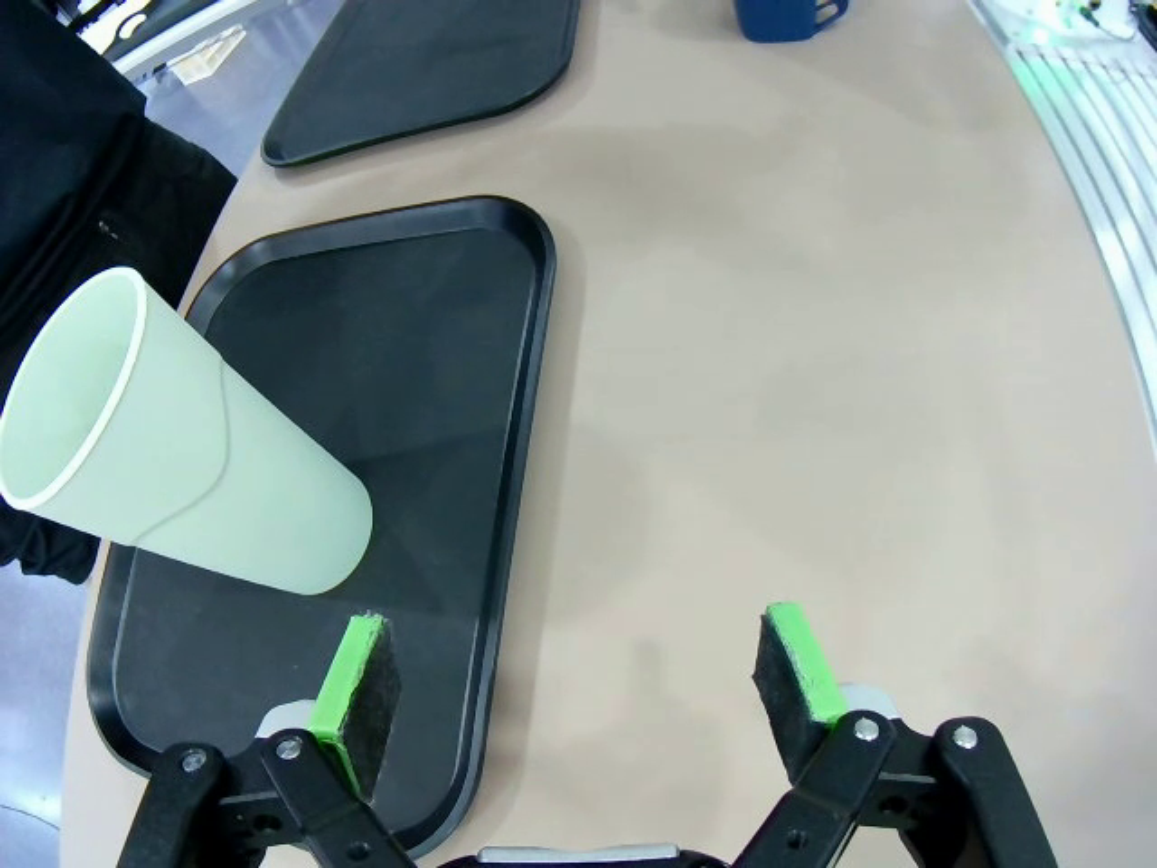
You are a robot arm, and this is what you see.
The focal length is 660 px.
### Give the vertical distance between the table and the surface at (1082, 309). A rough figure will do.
It's 0 centimeters up.

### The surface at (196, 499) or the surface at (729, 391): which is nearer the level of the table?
The surface at (729, 391) is lower.

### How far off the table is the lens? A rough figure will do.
It's 25 centimeters up.

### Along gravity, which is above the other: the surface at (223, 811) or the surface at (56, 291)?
It's the surface at (223, 811).

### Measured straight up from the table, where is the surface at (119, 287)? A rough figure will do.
Its height is 16 centimeters.

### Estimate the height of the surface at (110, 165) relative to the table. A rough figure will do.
It's 8 centimeters up.

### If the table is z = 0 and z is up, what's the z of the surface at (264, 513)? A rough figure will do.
It's 8 centimeters up.

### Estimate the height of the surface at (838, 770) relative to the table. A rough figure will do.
Its height is 16 centimeters.

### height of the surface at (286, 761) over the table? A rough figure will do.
It's 17 centimeters up.

